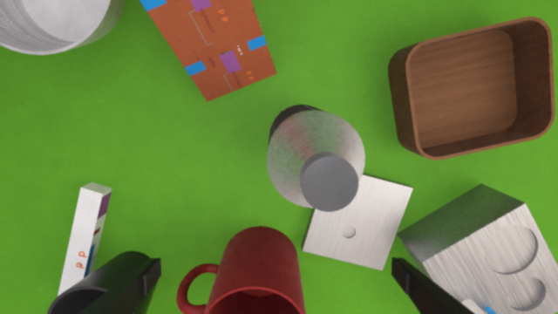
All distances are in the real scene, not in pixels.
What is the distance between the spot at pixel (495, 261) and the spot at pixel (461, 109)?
~6.2 inches.

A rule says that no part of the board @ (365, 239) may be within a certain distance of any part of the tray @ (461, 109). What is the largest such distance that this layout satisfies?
~1.5 inches.

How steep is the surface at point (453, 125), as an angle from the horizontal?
~0 deg.

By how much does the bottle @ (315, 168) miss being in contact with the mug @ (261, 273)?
~3.1 inches.

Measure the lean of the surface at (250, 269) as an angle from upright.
~0 deg.

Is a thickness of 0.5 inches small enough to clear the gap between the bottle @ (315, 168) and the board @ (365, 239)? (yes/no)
No.

